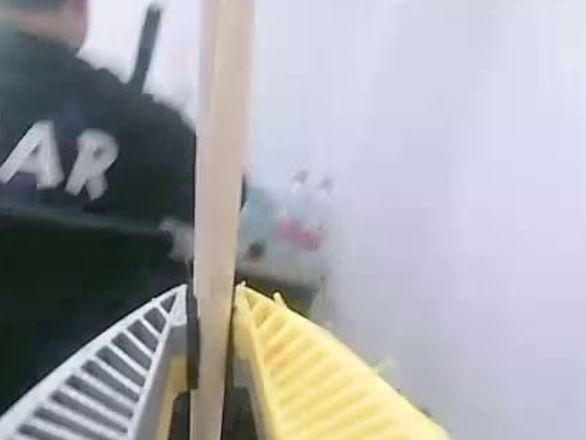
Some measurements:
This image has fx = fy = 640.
Quick one: depth of pixel (453, 127), in mm? Digits only.
1201
What's the z-distance of pixel (510, 104) from the camera, in mm? Digits only.
1078
If you stretched a string from pixel (493, 152) straight to pixel (566, 332), how long would it be, in mm? Digits only.
326
Distance of pixel (314, 14) from the lens, in mm? Digits only.
1509
What depth would a depth sensor at the camera report for pixel (493, 152), in mm? Digits only.
1099
What distance is there between pixel (453, 127) and pixel (314, 14), in mm? Digits only.
502
